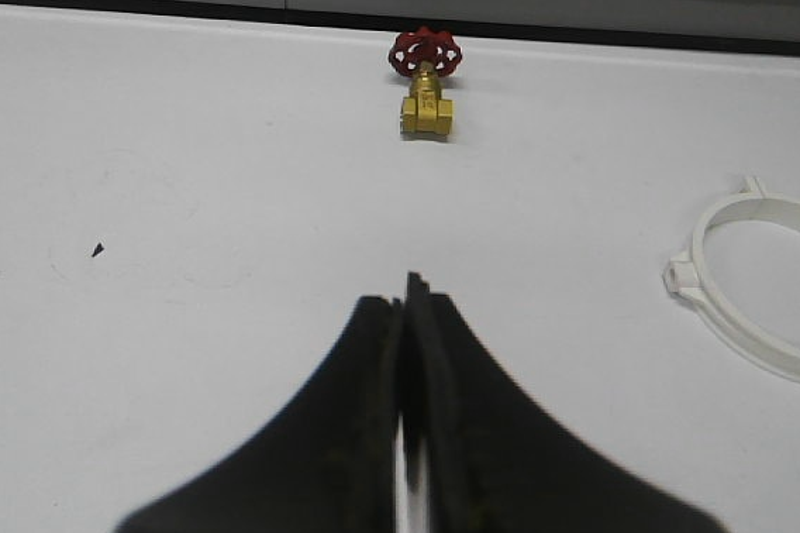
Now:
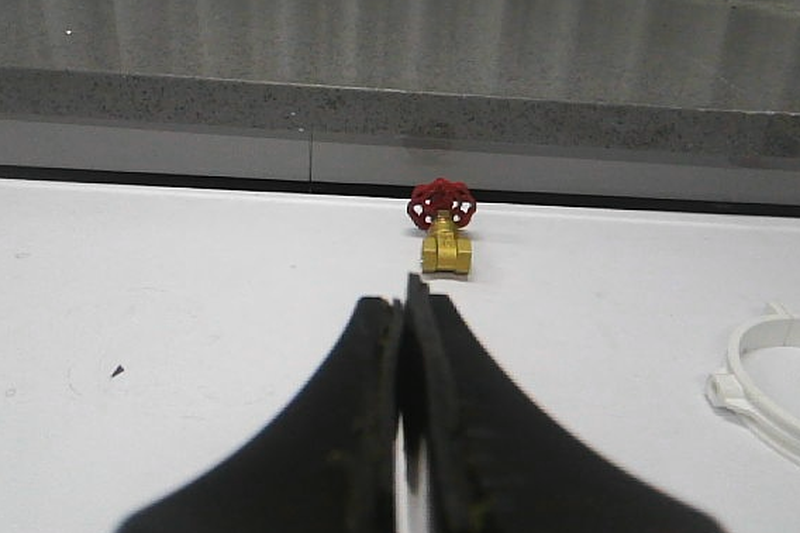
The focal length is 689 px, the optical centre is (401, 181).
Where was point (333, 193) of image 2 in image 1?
[311, 23]
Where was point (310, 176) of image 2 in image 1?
[284, 4]
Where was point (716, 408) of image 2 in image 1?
[670, 292]
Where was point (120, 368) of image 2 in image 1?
[100, 246]
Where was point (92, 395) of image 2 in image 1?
[75, 278]
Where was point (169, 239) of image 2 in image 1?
[138, 86]
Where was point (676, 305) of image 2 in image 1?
[653, 171]
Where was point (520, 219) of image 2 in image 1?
[508, 60]
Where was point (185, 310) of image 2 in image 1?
[160, 178]
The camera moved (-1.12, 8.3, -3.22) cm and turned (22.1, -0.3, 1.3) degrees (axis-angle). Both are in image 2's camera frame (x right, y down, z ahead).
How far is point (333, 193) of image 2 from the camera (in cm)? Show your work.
Match in image 1: (311, 23)
Lens distortion: small
Corrected for the turn = (311, 23) rotated by (-22.1, 0.3, -1.3) degrees = (315, 294)
Shift in y = 294 − 193 = 101 px
Pixels from centre = 294 − 181 = 113 px
Depth = (focal length × move down − pixels from centre × move ahead) ÷ shift = (689 × 8.3 − 113 × (-3.22)) ÷ 101 = (5718.7 − (-363.86)) ÷ 101 = 6082.56 ÷ 101 = 60.2 cm
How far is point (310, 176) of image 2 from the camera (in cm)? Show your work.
Match in image 1: (284, 4)
Lens distortion: small
Corrected for the turn = (284, 4) rotated by (-22.1, 0.3, -1.3) degrees = (289, 277)
Shift in y = 277 − 176 = 101 px
Pixels from centre = 277 − 181 = 96 px
Depth = (focal length × move down − pixels from centre × move ahead) ÷ shift = (689 × 8.3 − 96 × (-3.22)) ÷ 101 = (5718.7 − (-309.12)) ÷ 101 = 6027.82 ÷ 101 = 59.7 cm
